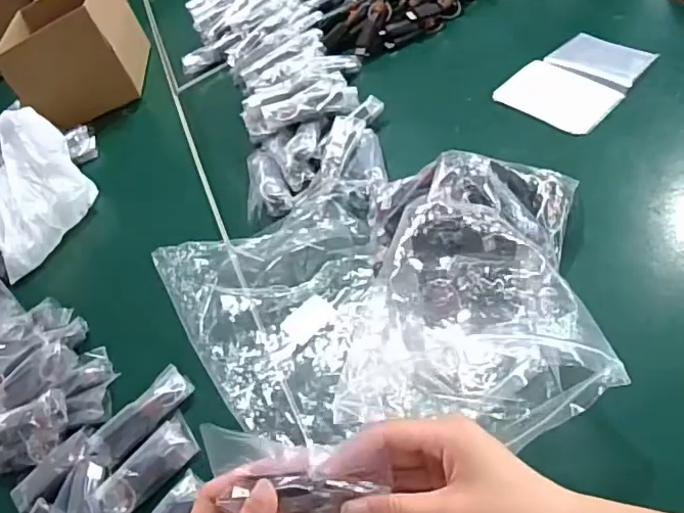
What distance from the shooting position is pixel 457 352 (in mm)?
438

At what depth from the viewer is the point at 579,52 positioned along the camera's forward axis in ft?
2.00

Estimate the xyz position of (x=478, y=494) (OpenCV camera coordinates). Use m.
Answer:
(0.067, 0.118, 0.291)

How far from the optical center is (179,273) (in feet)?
1.70

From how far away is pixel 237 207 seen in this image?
62.0 centimetres

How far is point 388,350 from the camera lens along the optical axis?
1.513 ft

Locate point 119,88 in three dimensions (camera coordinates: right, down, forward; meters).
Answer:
(-0.301, -0.231, 0.791)

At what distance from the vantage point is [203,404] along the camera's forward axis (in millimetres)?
484

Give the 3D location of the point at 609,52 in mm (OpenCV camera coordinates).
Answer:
(271, -222, 593)

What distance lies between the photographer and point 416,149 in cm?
58.5

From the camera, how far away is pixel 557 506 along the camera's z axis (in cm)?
28.0

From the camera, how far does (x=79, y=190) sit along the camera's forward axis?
66.4 centimetres
